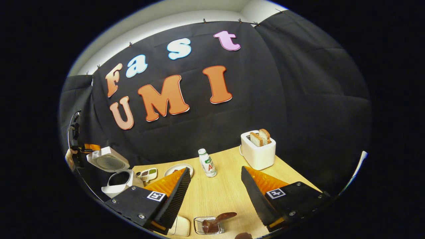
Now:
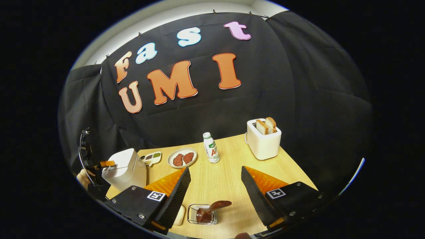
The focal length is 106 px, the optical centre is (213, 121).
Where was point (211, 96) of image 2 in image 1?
[202, 111]
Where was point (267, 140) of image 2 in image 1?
[262, 151]
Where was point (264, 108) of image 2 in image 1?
[256, 119]
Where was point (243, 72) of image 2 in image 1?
[233, 84]
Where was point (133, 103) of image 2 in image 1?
[125, 119]
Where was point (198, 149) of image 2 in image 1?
[193, 164]
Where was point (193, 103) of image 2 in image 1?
[185, 119]
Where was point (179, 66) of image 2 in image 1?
[169, 81]
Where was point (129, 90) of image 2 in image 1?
[120, 105]
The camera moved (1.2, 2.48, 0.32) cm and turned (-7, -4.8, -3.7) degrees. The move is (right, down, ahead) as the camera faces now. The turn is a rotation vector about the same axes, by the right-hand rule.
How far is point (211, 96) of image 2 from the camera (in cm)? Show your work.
Same point in image 1: (202, 111)
Lens distortion: too large to triangulate
Depth by eye ~ 71.9 cm
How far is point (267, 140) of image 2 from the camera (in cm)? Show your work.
Same point in image 1: (262, 151)
Lens distortion: too large to triangulate
Depth by eye ~ 38.6 cm
